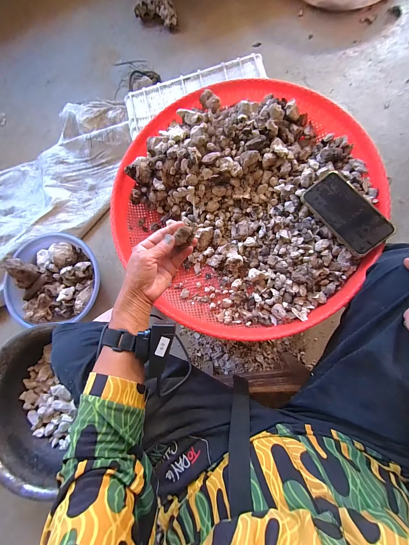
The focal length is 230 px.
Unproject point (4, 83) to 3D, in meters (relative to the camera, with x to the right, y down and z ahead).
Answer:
(-0.800, -0.755, 0.921)

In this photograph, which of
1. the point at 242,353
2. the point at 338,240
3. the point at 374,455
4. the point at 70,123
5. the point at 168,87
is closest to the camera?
the point at 374,455

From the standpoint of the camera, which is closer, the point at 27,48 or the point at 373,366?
the point at 373,366

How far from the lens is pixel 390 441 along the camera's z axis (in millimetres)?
315

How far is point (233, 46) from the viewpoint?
2.876ft

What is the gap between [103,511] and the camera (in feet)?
0.661

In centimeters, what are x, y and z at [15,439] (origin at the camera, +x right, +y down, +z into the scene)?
(-57.7, 51.0, 70.3)

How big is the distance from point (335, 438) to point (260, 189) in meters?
0.427

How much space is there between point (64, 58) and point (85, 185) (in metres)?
0.522

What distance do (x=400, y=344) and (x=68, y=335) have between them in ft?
1.643

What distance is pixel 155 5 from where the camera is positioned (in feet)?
2.835

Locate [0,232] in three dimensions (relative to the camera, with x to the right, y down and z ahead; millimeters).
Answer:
(-750, -146, 848)

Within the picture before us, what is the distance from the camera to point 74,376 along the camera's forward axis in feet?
1.191

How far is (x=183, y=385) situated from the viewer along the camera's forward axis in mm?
421

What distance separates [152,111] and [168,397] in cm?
62.3

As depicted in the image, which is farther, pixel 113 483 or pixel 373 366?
pixel 373 366

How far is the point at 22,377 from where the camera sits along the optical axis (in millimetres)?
737

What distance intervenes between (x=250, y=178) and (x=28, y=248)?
0.746m

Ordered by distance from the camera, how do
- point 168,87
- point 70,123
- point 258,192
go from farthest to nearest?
point 70,123
point 168,87
point 258,192

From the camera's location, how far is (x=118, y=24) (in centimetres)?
90.0

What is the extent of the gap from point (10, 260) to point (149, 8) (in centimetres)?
105.4

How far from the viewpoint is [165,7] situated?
855mm

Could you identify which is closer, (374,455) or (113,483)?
(113,483)
